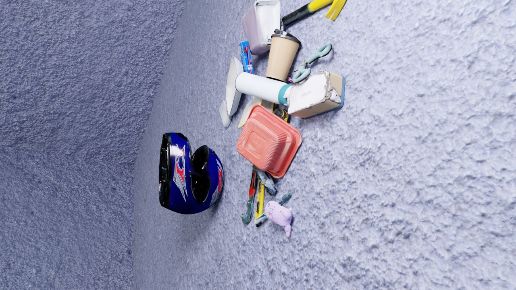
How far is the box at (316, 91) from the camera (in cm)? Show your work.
Edge pixels: (287, 105), (344, 88)
Real size across the line of sight ~ 15.3 cm
Apparent size = sqrt((344 - 287)**2 + (105 - 88)**2) = 59 px
Focal length ~ 370 px
Depth = focal length * real size / apparent size = 370 * 15.3 / 59 = 95.9 cm
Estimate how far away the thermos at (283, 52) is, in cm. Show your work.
Edge pixels: (288, 33), (274, 79)
Real size across the line of sight ~ 14.3 cm
Apparent size = sqrt((288 - 274)**2 + (79 - 33)**2) = 48 px
Depth = focal length * real size / apparent size = 370 * 14.3 / 48 = 110.2 cm
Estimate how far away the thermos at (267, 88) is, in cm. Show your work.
Edge pixels: (235, 80), (288, 94)
Real size across the line of sight ~ 16.2 cm
Apparent size = sqrt((288 - 235)**2 + (94 - 80)**2) = 55 px
Depth = focal length * real size / apparent size = 370 * 16.2 / 55 = 109.0 cm
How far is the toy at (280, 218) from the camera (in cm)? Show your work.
Edge pixels: (265, 206), (291, 231)
Real size across the line of sight ~ 9.6 cm
Apparent size = sqrt((291 - 265)**2 + (231 - 206)**2) = 36 px
Depth = focal length * real size / apparent size = 370 * 9.6 / 36 = 98.7 cm
